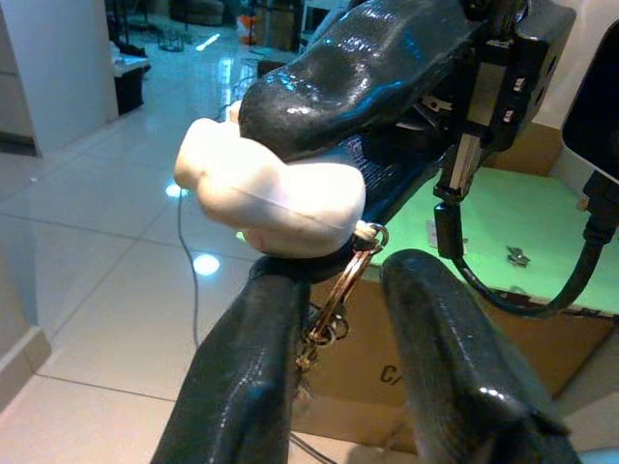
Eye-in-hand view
[request] Is the spot at pixel x=456, y=106 at less than 21 cm from the camera?
[reply] yes
[request] Looking at this photo, what's the depth of the spot at pixel x=209, y=383? Use centimetres. Reply in plain English.
[reply] Its depth is about 6.0 cm.
[request] Depth of the spot at pixel x=14, y=437 from the viewer? Use centimetres. Reply in plain English.
[reply] Around 77.1 cm.
[request] Would you say the spot at pixel x=83, y=423 or the spot at pixel x=317, y=74 is farther from the camera? Reply in plain English.
[reply] The spot at pixel x=83, y=423 is the farther one.
[request] How far is the spot at pixel x=322, y=250 from where the picture was taken? Use centimetres. Reply in plain English.
[reply] 8.0 cm.
[request] Is the spot at pixel x=428, y=65 less than 6 cm out from the lens?
[reply] no
[request] How far do you reckon the spot at pixel x=14, y=437 is from the spot at pixel x=209, y=383? Use centimetres. Reply in plain English.
[reply] 99.2 cm or so.
